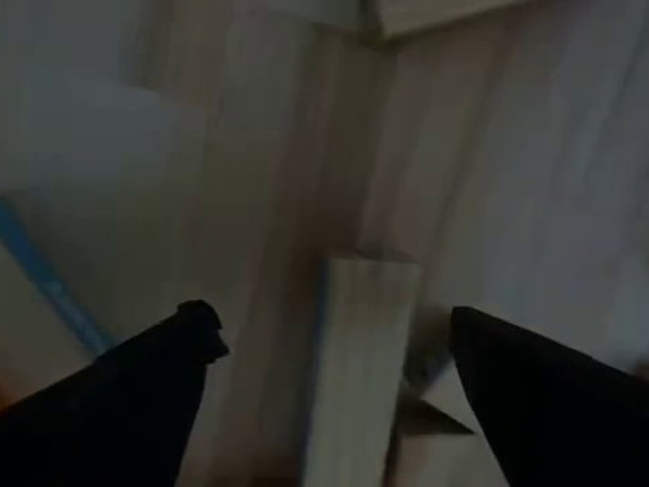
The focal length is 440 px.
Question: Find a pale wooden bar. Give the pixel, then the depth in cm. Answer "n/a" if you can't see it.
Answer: [360, 359], 12.4 cm

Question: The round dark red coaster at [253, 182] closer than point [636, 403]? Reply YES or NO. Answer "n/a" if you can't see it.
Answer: n/a

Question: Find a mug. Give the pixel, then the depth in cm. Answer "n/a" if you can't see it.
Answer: n/a

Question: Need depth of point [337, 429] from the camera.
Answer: 12.8 cm

